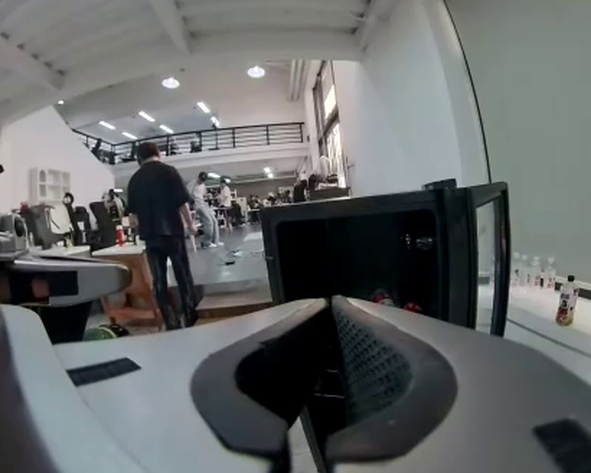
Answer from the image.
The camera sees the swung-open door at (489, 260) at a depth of 49.1 centimetres.
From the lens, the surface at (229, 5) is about 138.3 centimetres away.
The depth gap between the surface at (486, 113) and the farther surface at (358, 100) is 153.9 centimetres.
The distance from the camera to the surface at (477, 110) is 101.2 centimetres.
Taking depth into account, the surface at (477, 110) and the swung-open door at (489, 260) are 127.7 centimetres apart.
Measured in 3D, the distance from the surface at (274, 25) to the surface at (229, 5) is 57.4 centimetres.
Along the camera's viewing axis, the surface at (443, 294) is 36.4 centimetres out.
